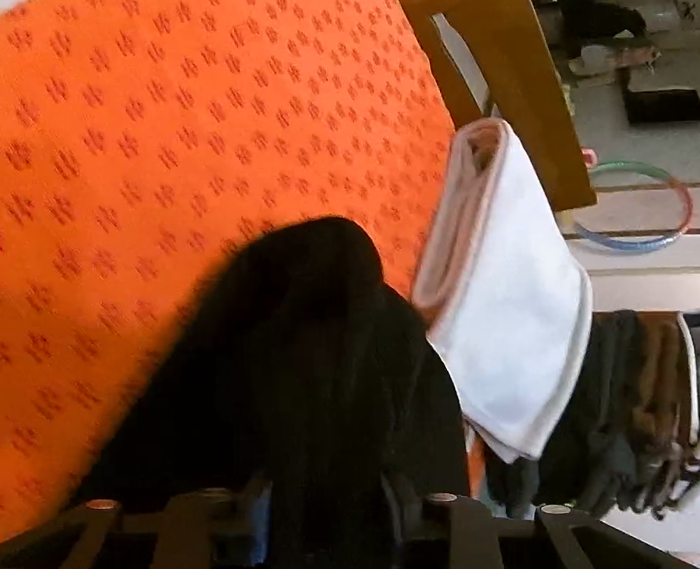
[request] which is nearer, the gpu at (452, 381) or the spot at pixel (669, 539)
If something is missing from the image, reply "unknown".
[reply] unknown
[request] Give a pixel on the orange patterned cloth, and its distance along the optical axis in millimeters. If something is missing from the image, reply "unknown".
[reply] (94, 143), 192 millimetres
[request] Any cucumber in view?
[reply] No
